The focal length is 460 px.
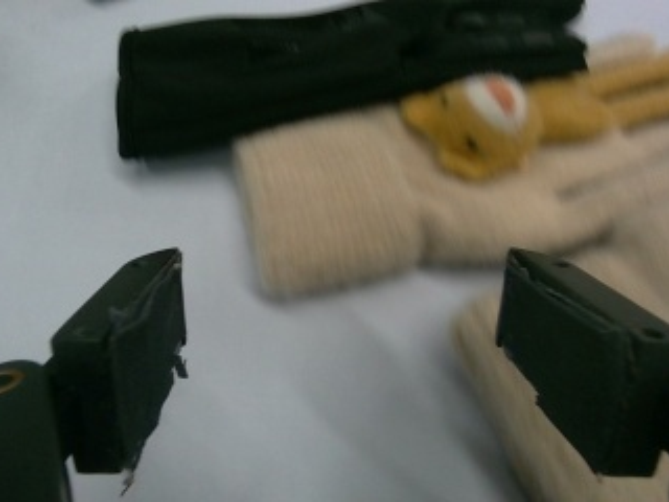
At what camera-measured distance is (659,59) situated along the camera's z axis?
188mm

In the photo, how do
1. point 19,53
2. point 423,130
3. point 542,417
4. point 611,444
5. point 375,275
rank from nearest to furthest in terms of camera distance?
point 611,444
point 542,417
point 375,275
point 423,130
point 19,53

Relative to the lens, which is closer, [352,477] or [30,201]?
[352,477]

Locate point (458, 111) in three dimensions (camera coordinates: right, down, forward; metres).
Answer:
(0.043, -0.048, 0.160)

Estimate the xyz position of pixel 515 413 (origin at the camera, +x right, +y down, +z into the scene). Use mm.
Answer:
(44, 40, 115)

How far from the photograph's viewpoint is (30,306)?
5.87 inches

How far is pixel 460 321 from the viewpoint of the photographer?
0.127 metres

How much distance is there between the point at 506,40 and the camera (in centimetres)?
19.1

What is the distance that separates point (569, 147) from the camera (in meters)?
0.171

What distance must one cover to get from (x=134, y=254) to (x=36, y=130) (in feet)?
0.289

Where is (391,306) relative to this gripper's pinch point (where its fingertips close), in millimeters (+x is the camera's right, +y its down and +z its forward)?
(18, 12, 39)

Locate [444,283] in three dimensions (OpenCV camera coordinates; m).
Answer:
(0.037, 0.011, 0.157)

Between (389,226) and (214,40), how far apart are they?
0.120 meters

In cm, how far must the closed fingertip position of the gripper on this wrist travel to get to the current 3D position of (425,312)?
5.0

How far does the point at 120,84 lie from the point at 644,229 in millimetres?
192

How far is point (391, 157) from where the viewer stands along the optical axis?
0.163 m

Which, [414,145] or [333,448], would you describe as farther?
[414,145]

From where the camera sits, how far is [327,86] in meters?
0.182

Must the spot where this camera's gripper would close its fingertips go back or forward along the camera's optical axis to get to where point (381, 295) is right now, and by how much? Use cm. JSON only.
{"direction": "forward", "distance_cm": 4.1}

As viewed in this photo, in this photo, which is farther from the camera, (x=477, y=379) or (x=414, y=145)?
(x=414, y=145)

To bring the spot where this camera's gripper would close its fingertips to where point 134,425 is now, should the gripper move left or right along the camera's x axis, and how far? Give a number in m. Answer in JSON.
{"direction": "left", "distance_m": 0.032}

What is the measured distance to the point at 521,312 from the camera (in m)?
0.088

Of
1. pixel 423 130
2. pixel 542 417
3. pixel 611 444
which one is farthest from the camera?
pixel 423 130

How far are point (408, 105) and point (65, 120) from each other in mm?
152

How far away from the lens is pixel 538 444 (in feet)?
0.365

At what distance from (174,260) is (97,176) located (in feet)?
0.387

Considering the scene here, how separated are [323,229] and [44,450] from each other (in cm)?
10.5
